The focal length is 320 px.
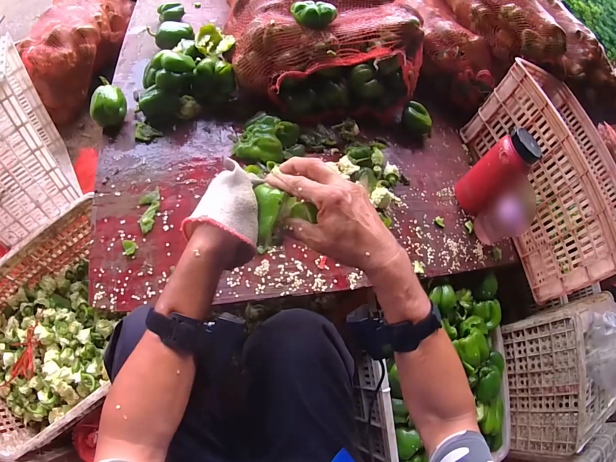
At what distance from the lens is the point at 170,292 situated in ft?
0.992

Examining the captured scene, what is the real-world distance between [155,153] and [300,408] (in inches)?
19.45

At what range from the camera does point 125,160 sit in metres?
0.513

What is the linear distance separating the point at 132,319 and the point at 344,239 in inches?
10.67

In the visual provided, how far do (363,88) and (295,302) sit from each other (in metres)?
0.563

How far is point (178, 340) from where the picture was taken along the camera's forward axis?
29.3 cm

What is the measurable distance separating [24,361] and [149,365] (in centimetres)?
46.0

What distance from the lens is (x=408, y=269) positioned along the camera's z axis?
336 mm

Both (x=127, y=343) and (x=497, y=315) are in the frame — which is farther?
(x=497, y=315)

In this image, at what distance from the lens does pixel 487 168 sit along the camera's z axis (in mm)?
563

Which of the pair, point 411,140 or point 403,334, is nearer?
point 403,334

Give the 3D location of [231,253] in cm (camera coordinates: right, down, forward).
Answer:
(-8.6, 2.5, 35.2)

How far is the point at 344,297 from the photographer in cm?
81.3

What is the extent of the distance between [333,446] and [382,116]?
2.122 ft

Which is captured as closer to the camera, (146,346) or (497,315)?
(146,346)

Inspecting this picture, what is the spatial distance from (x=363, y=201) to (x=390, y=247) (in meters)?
0.057

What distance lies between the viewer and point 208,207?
1.103 ft

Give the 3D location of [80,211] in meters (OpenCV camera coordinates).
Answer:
(-0.462, -0.049, 0.539)

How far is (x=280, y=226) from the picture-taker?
370 mm

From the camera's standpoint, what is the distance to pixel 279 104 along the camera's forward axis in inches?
23.82

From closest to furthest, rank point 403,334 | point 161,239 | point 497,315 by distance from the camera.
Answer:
point 403,334 < point 161,239 < point 497,315

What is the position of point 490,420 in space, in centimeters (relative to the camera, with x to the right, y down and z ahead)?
(44.0, 40.8, 54.9)

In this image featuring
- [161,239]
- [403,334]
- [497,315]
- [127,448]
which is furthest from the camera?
[497,315]
